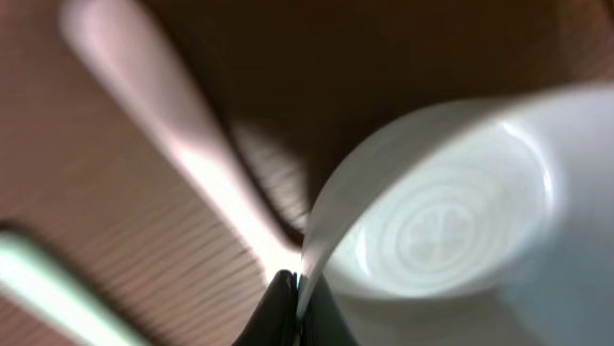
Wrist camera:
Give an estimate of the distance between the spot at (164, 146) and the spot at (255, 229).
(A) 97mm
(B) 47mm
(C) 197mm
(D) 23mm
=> (B)
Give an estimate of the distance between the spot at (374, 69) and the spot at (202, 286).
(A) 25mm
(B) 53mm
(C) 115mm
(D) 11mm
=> (C)
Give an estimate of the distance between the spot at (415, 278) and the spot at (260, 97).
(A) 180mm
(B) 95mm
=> (B)
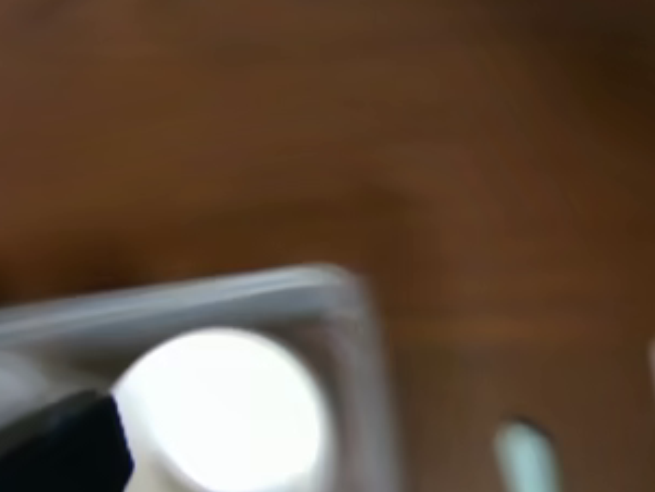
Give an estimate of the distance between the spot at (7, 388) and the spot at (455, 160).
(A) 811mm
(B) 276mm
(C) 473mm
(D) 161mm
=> (B)
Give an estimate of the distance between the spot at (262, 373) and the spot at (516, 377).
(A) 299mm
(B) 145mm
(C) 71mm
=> (B)
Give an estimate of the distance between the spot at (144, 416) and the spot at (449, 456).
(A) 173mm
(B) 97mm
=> (A)
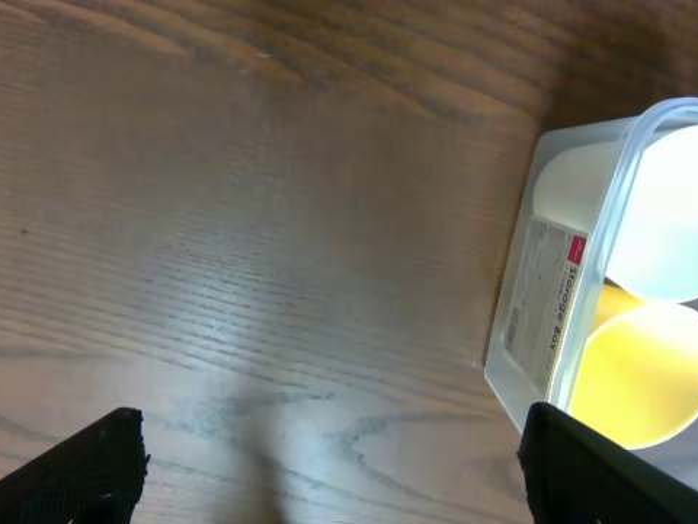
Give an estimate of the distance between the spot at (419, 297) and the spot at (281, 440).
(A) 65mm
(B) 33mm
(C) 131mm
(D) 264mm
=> (C)
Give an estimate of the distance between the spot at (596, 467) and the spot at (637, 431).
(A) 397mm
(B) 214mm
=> (B)
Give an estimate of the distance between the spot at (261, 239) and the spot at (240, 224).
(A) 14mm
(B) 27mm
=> (A)
